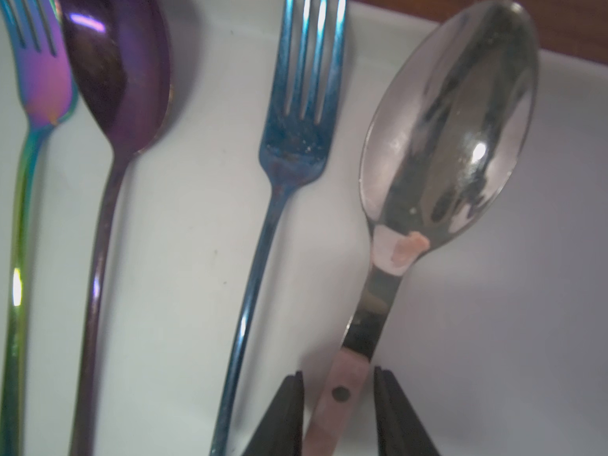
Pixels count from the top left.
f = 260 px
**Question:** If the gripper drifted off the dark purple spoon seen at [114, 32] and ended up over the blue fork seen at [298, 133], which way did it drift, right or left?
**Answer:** right

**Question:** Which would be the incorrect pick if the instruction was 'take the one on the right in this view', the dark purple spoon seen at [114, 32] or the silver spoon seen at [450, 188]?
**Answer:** the dark purple spoon

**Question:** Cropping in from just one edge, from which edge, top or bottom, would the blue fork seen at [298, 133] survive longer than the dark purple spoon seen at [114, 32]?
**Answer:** top

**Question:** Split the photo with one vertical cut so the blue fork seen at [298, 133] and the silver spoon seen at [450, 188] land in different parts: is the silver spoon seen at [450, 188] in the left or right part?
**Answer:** right

